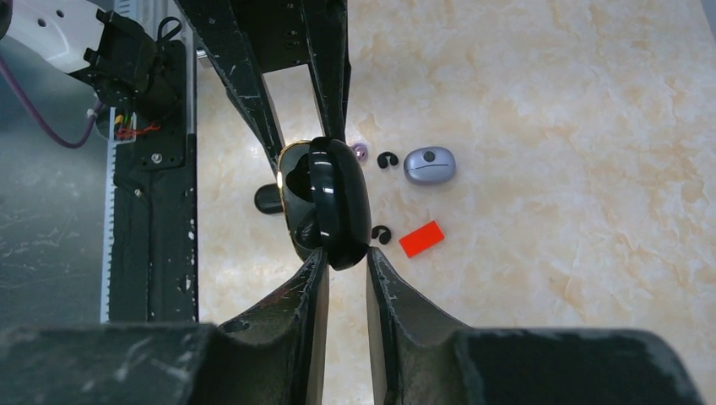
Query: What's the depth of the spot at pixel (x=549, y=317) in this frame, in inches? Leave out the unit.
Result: 16.7
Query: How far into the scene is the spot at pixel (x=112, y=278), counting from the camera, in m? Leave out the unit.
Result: 0.477
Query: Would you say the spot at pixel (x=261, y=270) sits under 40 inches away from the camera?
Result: yes
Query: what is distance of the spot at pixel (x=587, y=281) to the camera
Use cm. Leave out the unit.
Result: 42.7
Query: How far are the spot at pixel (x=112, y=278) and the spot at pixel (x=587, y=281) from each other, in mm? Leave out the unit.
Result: 596
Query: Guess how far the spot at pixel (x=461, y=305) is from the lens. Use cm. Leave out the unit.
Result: 43.6
